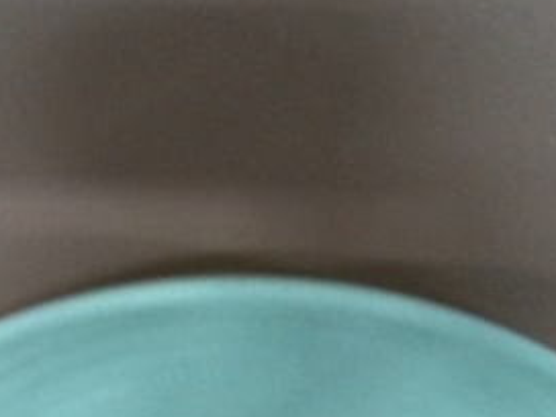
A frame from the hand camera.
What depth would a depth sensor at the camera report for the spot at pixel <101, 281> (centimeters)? 14.2
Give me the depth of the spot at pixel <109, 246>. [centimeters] 14.1
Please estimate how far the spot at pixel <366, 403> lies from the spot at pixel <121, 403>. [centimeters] 4.6
